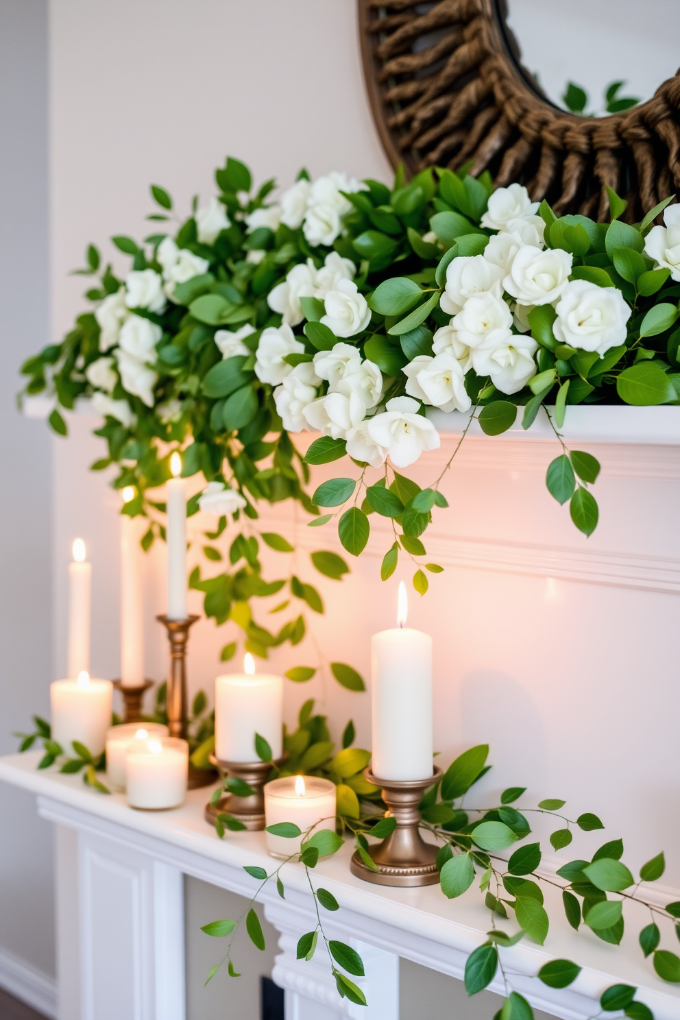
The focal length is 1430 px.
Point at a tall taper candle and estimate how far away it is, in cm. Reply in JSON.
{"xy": [175, 543], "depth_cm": 188.3}
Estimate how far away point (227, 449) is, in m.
1.81
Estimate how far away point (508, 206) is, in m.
1.54
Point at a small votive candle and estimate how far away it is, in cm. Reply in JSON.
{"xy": [81, 713], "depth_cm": 196.4}
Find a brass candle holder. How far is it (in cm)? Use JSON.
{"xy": [404, 840], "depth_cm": 160.1}
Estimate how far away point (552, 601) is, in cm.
166.9
